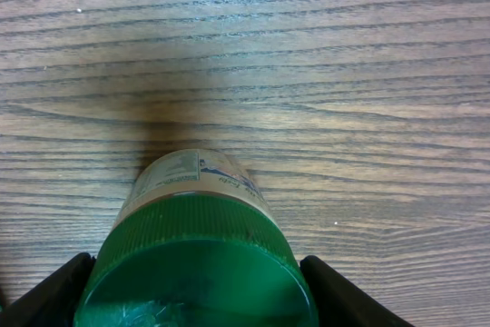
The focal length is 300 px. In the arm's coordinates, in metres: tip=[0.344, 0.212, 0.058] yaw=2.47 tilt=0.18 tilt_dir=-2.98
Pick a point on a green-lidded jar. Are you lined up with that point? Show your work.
Green-lidded jar: at (196, 267)
Going straight down, the gripper lands at: (206, 270)
Gap right in the image: about -0.004 m
Gap up in the image: about 0.013 m
Image right, in the arm's axes = (cos(yaw), sin(yaw)) = (cos(2.47), sin(2.47)) = (-0.783, 0.622)
Image up, in the arm's axes = (-sin(yaw), cos(yaw)) = (-0.622, -0.783)
Move = gap right * image right + gap up * image up = -0.004 * (-0.783, 0.622) + 0.013 * (-0.622, -0.783) = (-0.005, -0.013) m
Goal = tip + move = (0.344, 0.212) + (-0.005, -0.013) = (0.339, 0.199) m
Distance to move = sqrt((-0.005)^2 + (-0.013)^2) = 0.014 m
Lined up (within 0.02 m)? 0.014 < 0.02, so yes
